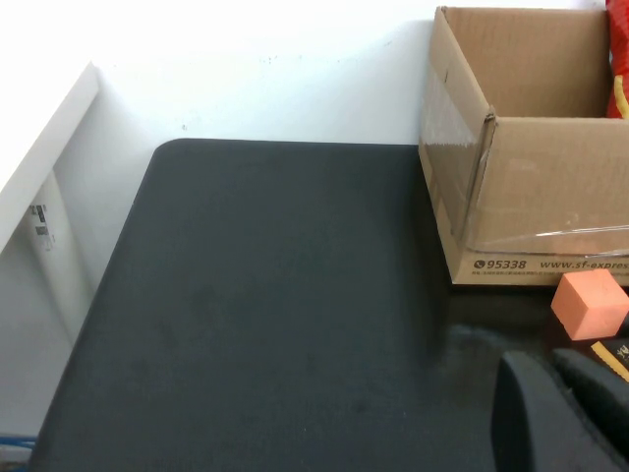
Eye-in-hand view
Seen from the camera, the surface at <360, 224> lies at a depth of 0.539 m.
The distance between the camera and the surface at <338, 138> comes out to 0.654 m.
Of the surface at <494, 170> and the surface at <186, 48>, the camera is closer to the surface at <494, 170>.
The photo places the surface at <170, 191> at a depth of 0.572 m.
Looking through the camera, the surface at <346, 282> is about 0.479 m away.
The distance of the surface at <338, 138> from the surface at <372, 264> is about 0.207 m.
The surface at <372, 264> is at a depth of 0.498 m.
